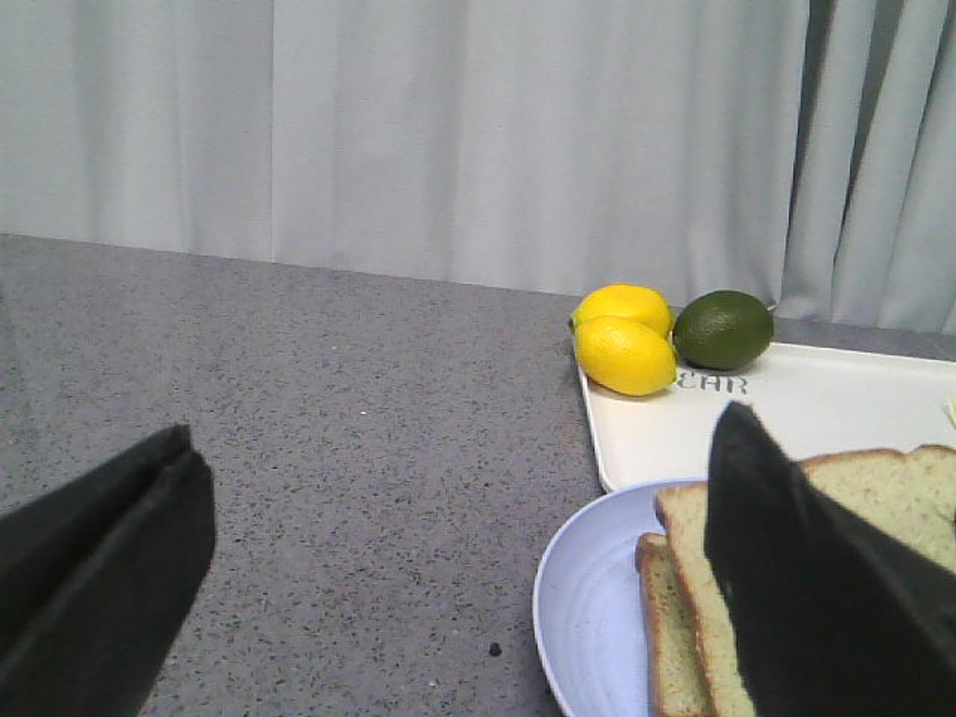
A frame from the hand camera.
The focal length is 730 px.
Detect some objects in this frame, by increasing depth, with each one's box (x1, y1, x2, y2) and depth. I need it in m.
bread slice: [636, 533, 713, 717], 0.294 m
bread slice: [656, 445, 956, 717], 0.320 m
light blue plate: [533, 481, 686, 717], 0.346 m
yellow lemon: [575, 315, 677, 396], 0.541 m
yellow lemon: [571, 284, 674, 338], 0.590 m
green avocado: [672, 290, 774, 370], 0.592 m
white cutting board: [580, 344, 956, 491], 0.593 m

